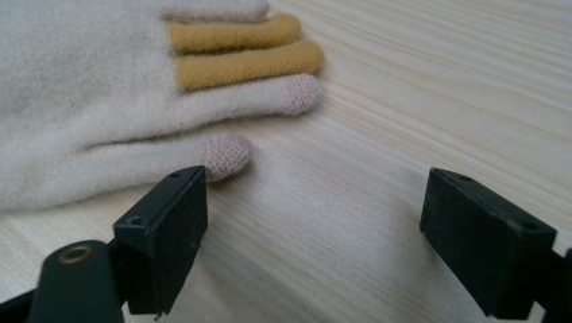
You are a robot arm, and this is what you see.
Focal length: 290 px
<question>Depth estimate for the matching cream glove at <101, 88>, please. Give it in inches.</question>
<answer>4.4 in.</answer>
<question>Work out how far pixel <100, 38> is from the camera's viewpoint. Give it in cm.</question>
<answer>11.3 cm.</answer>
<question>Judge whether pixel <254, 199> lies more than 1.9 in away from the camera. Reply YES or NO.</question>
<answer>YES.</answer>
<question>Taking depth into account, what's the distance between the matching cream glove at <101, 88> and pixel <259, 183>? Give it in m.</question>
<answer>0.071 m.</answer>
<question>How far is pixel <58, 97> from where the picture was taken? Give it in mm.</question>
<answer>109 mm.</answer>
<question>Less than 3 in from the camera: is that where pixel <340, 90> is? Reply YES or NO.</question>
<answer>NO.</answer>
